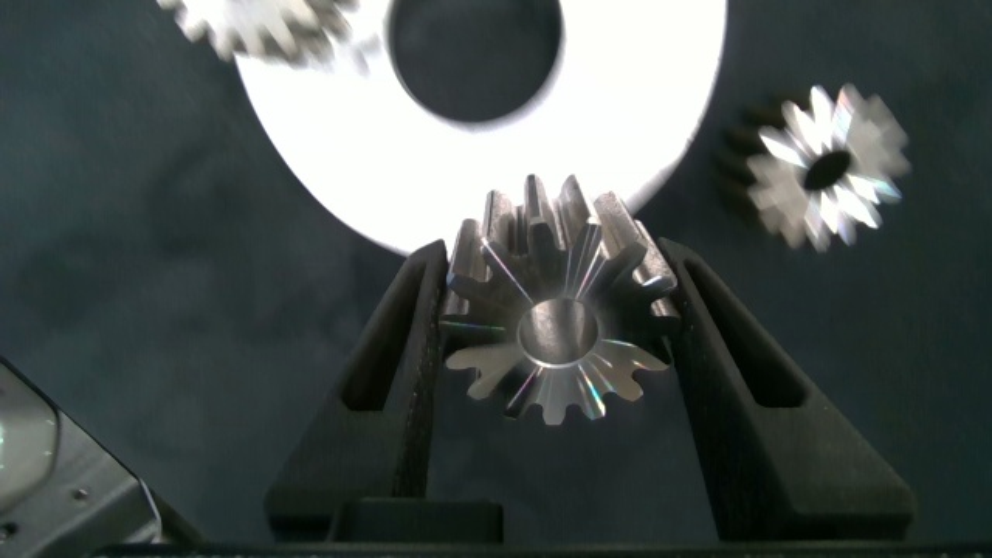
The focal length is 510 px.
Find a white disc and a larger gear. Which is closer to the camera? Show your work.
White disc: pixel (400, 168), depth ≈ 15.3 cm
Larger gear: pixel (560, 310), depth ≈ 10.1 cm
Compare the depths: 10.1 < 15.3
Closer to the camera: larger gear
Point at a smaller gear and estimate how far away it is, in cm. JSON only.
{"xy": [287, 30], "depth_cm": 11.9}
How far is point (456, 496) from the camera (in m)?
0.210
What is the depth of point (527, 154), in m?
0.152
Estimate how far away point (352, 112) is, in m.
0.147
